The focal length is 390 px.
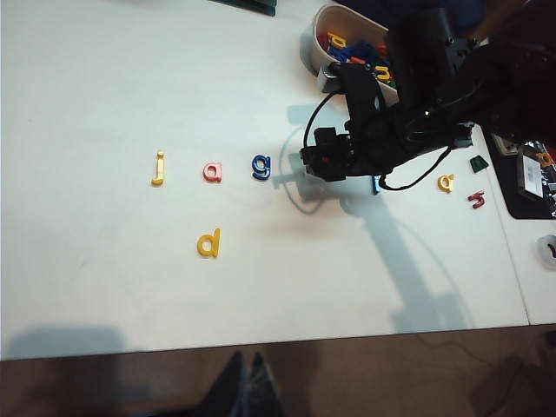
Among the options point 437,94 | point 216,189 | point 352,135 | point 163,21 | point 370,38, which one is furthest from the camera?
point 370,38

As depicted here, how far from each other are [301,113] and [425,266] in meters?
0.268

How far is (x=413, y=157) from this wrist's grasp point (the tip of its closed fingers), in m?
0.327

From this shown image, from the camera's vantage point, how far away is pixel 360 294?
47.8 cm

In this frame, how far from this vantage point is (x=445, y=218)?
571 mm

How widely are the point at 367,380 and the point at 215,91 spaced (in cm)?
82.2

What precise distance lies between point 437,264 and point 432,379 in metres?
0.677

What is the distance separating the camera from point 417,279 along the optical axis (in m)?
0.516

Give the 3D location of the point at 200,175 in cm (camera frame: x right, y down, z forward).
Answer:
(-10.0, -4.1, 46.3)

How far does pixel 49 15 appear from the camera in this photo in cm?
47.2

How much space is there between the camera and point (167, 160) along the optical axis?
456 millimetres

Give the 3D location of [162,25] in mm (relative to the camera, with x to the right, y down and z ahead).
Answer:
(-161, -243, 523)

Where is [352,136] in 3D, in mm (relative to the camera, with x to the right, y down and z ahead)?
(71, -78, 421)

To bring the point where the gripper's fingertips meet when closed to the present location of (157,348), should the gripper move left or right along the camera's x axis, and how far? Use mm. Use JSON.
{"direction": "left", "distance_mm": 115}

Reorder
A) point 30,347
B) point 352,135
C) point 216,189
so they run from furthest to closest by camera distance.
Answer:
point 216,189, point 352,135, point 30,347

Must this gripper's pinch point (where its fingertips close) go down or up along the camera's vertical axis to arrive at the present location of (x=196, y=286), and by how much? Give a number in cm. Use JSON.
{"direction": "down", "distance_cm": 4.3}

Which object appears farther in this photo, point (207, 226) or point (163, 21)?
point (163, 21)

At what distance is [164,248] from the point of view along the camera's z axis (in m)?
0.419

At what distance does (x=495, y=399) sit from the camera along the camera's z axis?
1116mm

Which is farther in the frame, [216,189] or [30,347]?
[216,189]

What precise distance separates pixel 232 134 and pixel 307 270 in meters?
0.195

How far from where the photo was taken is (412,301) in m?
0.501

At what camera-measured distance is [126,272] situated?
1.306 feet

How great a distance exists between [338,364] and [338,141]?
28.95 inches

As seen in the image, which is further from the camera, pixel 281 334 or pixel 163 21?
pixel 163 21

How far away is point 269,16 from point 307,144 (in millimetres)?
218

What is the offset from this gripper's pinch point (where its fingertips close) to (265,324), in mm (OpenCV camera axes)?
(-12, 86, 332)
